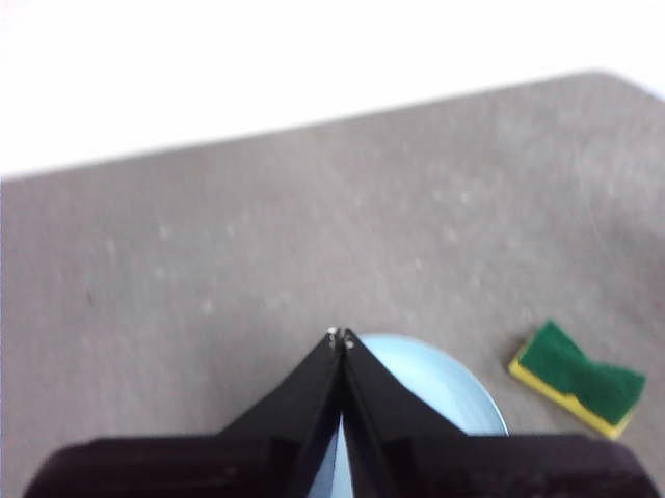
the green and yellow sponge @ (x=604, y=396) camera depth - 42.4 cm
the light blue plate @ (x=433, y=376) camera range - 45.1 cm
